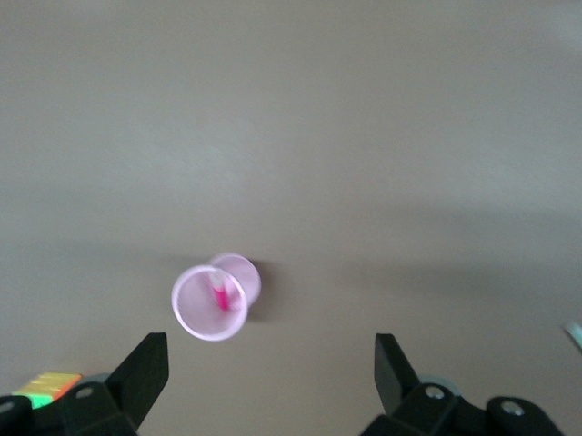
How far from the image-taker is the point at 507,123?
451 millimetres

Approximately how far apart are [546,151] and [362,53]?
0.270m

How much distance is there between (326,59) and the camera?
46.6 cm

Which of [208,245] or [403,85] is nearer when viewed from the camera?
[403,85]

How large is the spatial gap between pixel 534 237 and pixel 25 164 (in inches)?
28.69

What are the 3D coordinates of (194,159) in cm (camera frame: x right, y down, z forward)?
(-14.0, -8.8, 49.7)

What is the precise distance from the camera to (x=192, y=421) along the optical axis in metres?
0.539

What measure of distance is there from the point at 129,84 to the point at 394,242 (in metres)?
0.432

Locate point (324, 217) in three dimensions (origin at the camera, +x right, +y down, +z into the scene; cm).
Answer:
(4.2, -0.6, 48.8)

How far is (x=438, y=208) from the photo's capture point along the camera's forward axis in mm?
471

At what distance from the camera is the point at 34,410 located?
103 millimetres

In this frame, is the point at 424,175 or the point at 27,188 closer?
the point at 424,175

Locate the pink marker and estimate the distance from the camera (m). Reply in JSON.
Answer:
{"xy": [222, 295], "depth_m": 0.484}

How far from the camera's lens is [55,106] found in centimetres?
50.8

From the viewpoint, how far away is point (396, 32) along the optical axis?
453 millimetres

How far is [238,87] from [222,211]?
0.564 ft

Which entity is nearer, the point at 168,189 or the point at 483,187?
the point at 483,187

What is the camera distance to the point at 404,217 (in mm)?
477
